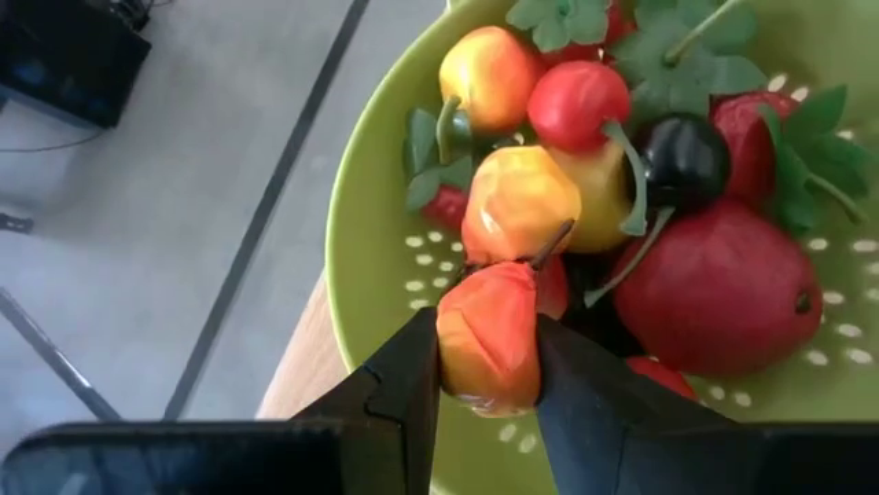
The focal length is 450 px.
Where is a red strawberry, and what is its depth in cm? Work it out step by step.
Pixel: (736, 118)
Edge pixels: (730, 195), (759, 92)
Apparent size = √((759 - 730)² + (195 - 92)²) = 107 px
Physical size ≈ 2.7 cm
Distance from the camera = focal length · physical size / apparent size = 450 · 2.7 / 107 = 11.4 cm
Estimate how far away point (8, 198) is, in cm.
225.8
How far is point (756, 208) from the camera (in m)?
0.114
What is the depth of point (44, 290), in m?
2.003
